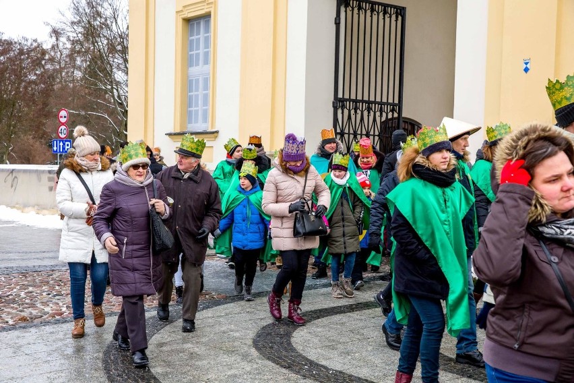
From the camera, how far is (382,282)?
30.2ft

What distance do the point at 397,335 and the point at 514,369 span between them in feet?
10.9

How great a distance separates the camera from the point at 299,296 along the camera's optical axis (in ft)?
22.4

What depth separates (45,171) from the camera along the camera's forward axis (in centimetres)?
2122

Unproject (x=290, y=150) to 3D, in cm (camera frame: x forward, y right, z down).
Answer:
(689, 3, -40)

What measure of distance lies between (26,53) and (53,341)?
3536 centimetres

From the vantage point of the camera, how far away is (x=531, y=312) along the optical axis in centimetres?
256

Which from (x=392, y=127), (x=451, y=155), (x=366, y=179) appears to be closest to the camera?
(x=451, y=155)

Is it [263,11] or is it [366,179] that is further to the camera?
[263,11]

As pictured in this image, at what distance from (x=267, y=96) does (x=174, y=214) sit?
7500mm

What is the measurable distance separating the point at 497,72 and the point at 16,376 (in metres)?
7.52

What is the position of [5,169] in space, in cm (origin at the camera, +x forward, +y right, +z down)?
(2292, -912, -71)

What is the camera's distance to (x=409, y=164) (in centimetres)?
454

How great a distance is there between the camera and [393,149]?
1034 centimetres

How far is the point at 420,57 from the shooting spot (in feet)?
51.0

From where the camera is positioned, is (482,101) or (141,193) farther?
(482,101)

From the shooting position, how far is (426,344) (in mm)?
4234

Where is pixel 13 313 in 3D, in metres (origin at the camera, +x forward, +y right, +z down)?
(7.19, -2.78, 1.24)

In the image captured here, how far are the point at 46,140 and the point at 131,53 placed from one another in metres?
25.8

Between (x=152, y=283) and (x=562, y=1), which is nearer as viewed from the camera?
(x=152, y=283)

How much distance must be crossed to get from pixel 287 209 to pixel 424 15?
395 inches

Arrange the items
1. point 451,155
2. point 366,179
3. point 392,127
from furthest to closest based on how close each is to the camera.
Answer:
point 392,127, point 366,179, point 451,155

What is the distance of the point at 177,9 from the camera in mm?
16625
